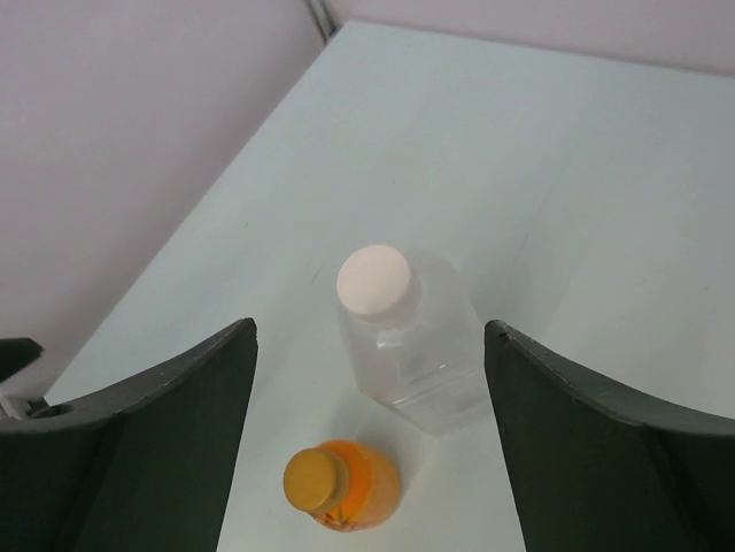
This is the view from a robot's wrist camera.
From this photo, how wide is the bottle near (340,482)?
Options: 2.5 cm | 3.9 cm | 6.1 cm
6.1 cm
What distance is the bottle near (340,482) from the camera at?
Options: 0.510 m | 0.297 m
0.297 m
